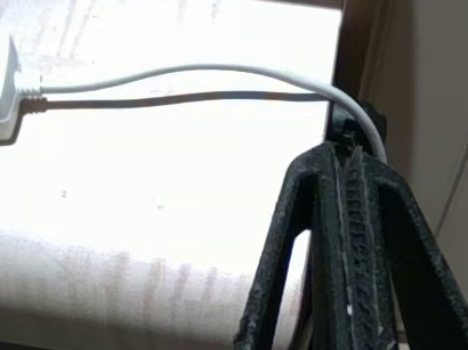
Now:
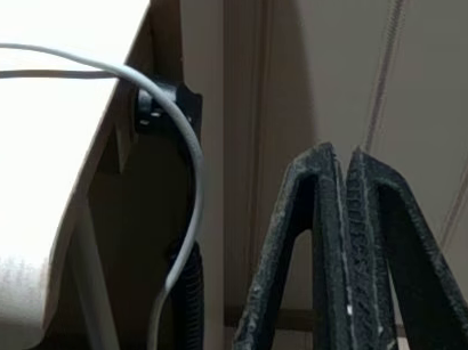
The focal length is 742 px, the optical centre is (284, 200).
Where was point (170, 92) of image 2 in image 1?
[366, 114]
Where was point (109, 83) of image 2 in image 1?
[320, 106]
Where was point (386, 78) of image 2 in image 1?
out of view
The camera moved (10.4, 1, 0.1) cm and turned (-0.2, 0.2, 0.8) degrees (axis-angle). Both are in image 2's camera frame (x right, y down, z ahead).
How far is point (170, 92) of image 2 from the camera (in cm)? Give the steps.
Same point in image 1: (366, 114)
Lens distortion: small
Without the rotation = (366, 114) rotated by (0.2, -0.2, -0.8) degrees = (362, 110)
Disparity in x = 362 − 170 = 192 px
Pixels from centre = 362 − 284 = 78 px
Depth = (focal length × move right − pixels from centre × move ahead) ÷ disparity = (742 × 10.4 − 78 × 0.1) ÷ 192 = (7716.8 − 7.8) ÷ 192 = 7709 ÷ 192 = 40.2 cm
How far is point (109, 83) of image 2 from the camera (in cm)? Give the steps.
Same point in image 1: (320, 106)
Lens distortion: small
Without the rotation = (320, 106) rotated by (0.2, -0.2, -0.8) degrees = (316, 103)
Disparity in x = 316 − 109 = 207 px
Pixels from centre = 316 − 284 = 32 px
Depth = (focal length × move right − pixels from centre × move ahead) ÷ disparity = (742 × 10.4 − 32 × 0.1) ÷ 207 = (7716.8 − 3.2) ÷ 207 = 7713.6 ÷ 207 = 37.3 cm
